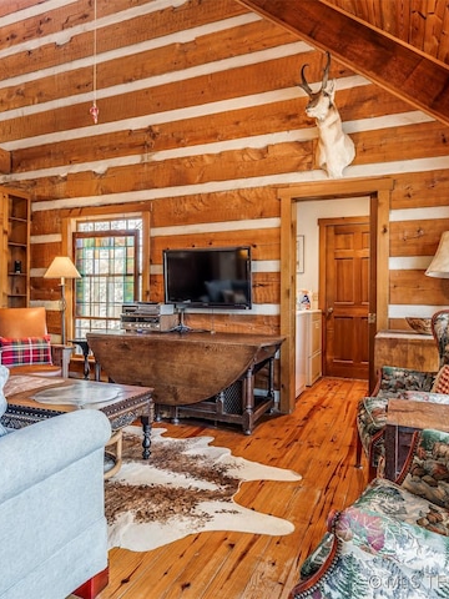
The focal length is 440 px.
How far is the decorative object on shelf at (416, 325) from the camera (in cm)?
324.2
